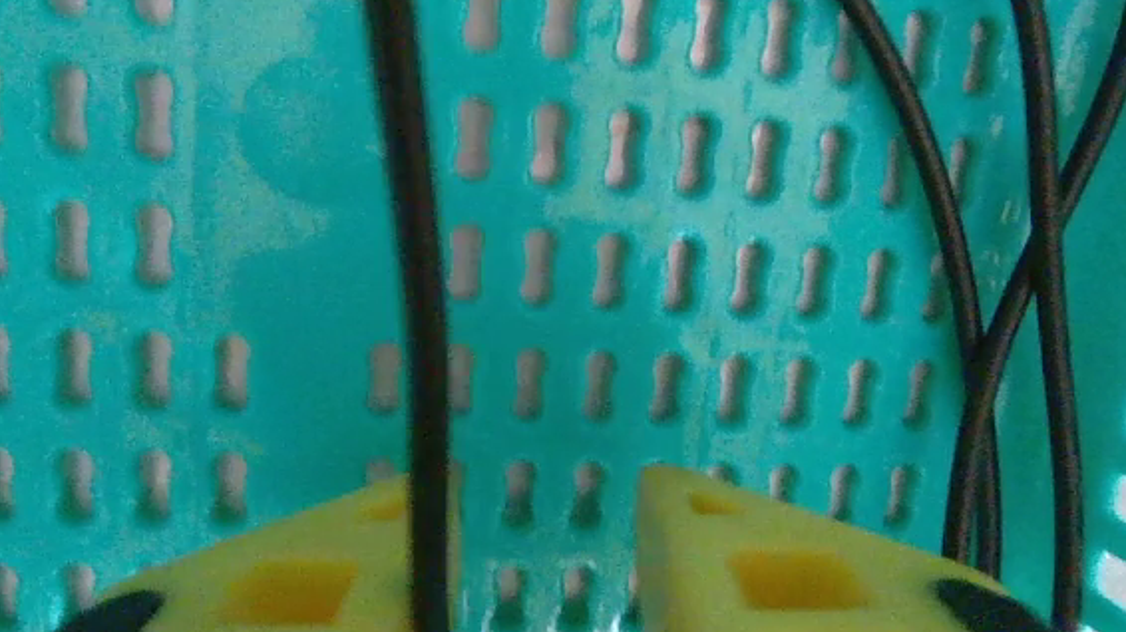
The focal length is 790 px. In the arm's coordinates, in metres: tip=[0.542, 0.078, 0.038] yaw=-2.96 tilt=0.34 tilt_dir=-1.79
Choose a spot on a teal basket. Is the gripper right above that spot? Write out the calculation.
Teal basket: at (150, 364)
Going straight down, the gripper lands at: (538, 475)
Offset right in the picture ≈ -0.047 m
Offset up in the picture ≈ 0.018 m
Picture right, in the arm's axes = (cos(yaw), sin(yaw)) = (cos(-2.96), sin(-2.96)) = (-0.984, -0.181)
Picture up, in the arm's axes = (-sin(yaw), cos(yaw)) = (0.181, -0.984)
Move = offset right × picture right + offset up × picture up = -0.047 × (-0.984, -0.181) + 0.018 × (0.181, -0.984) = (0.050, -0.009) m
Target = tip + move = (0.542, 0.078) + (0.050, -0.009) = (0.592, 0.069) m
Length of the move = √(0.050² + (-0.009)²) = 0.051 m
Lined up (within 0.02 m)? 0.051 ≥ 0.02, so no
